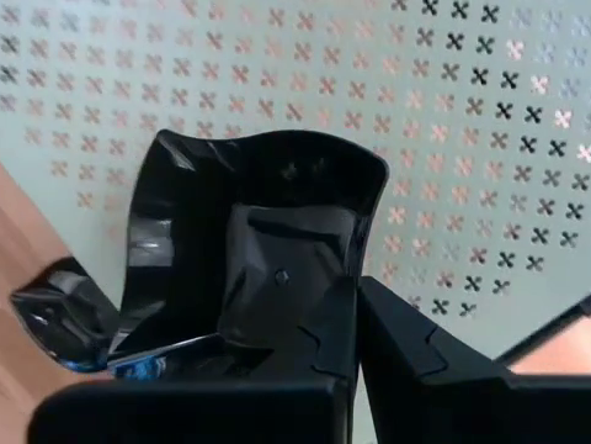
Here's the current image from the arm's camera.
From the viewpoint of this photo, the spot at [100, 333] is 31 centimeters away.
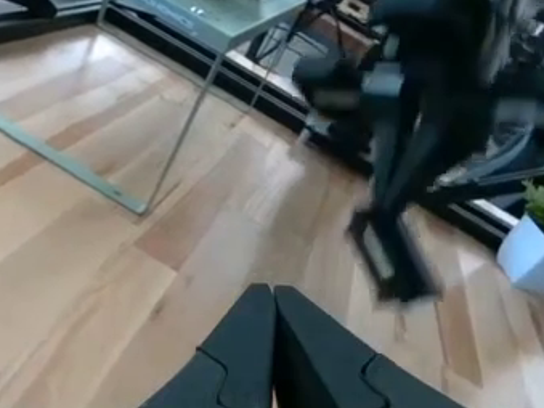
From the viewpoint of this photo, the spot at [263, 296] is 10 centimeters away.
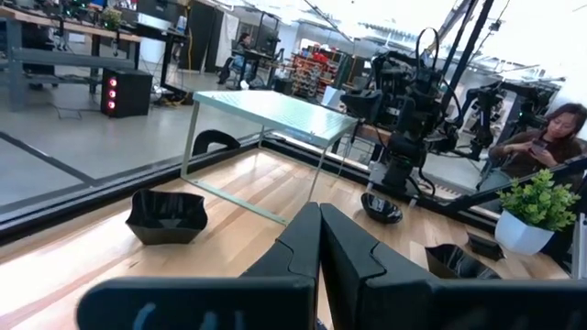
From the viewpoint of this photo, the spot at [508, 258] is 59 centimeters away.
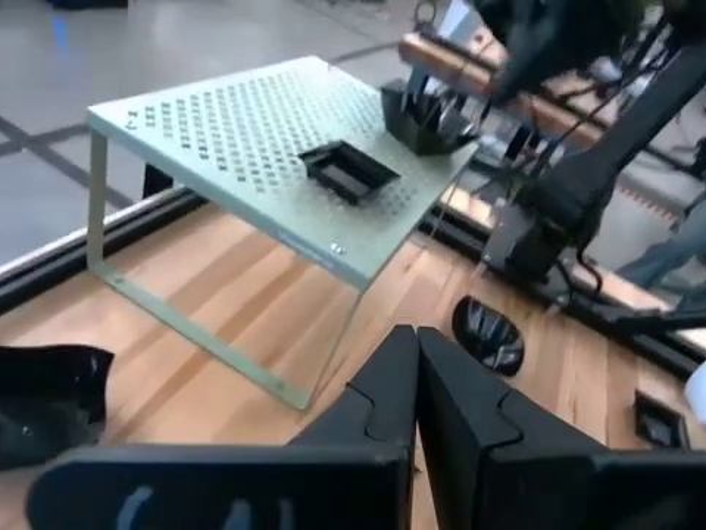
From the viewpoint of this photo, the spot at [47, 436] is 32 centimeters away.
